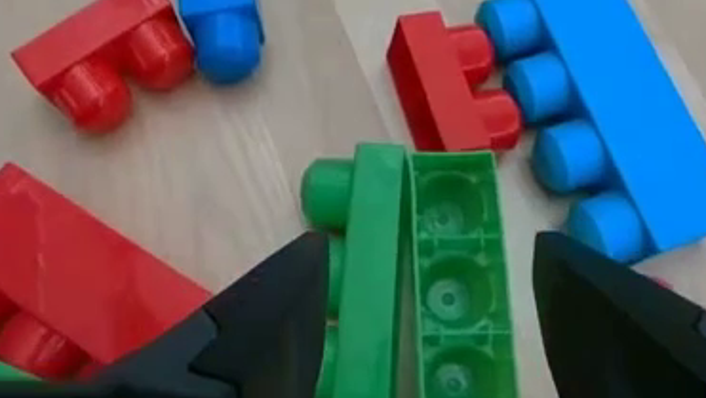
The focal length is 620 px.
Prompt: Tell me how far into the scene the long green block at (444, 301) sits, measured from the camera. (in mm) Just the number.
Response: 208

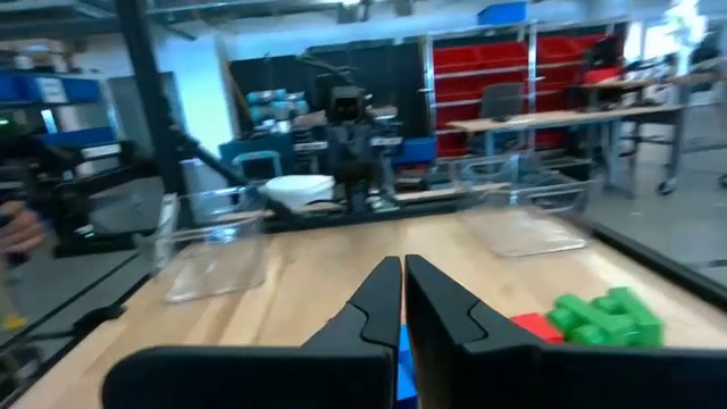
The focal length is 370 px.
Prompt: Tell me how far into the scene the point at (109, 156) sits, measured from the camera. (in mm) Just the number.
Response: 813

